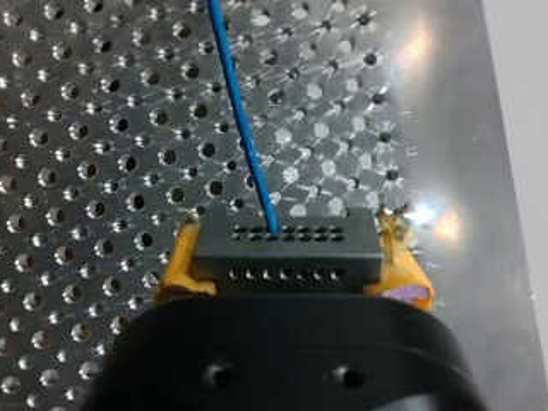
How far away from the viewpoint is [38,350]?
0.855 feet

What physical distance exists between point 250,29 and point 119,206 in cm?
11.0

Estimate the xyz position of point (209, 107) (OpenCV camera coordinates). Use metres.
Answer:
(-0.032, -0.049, 0.258)

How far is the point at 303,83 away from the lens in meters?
0.259

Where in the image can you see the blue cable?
(240, 120)

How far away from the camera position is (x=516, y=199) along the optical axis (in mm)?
261

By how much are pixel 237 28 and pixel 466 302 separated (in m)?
0.181

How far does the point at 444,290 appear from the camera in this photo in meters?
0.262

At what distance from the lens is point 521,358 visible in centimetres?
26.3

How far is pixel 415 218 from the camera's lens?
0.261 metres

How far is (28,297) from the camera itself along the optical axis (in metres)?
0.261

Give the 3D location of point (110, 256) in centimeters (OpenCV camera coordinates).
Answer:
(-8.2, 2.5, 26.0)

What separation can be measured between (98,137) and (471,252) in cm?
19.7

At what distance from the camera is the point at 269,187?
25.9 cm

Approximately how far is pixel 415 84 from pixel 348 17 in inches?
1.87

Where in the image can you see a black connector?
(285, 252)
